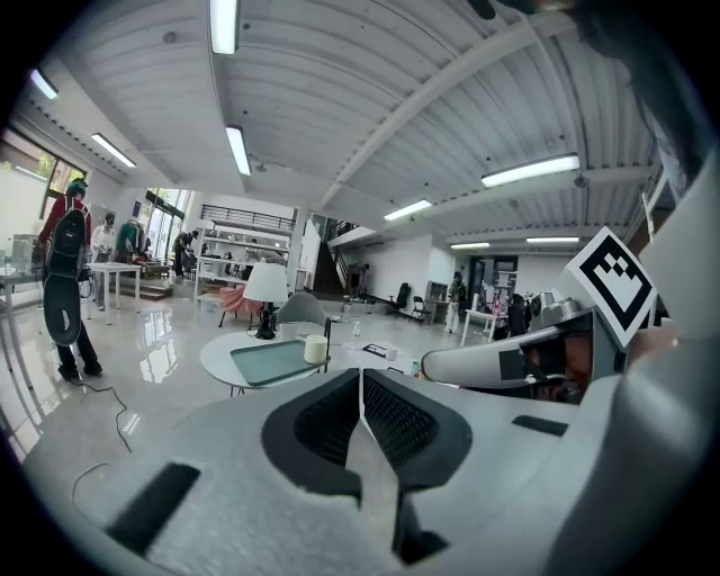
The depth of the surface at column 413, row 383 is 0.3 feet.
From the viewpoint, the surface at column 458, row 240 is farther than the cup seen at column 314, row 350 by approximately 13.6 feet.
The surface at column 343, row 334 appears at a camera distance of 9.9 feet.
The estimated distance from the cup seen at column 314, row 350 to the surface at column 395, row 281 is 16.9 feet.
Subtracting the depth of the surface at column 484, row 309 from that of the surface at column 410, row 315 gives 8.0 feet.
Seen from the camera, the surface at column 395, row 281 lies at a depth of 18.2 feet.
Relative to the camera, the surface at column 446, row 160 sits at a depth of 6.5 feet.
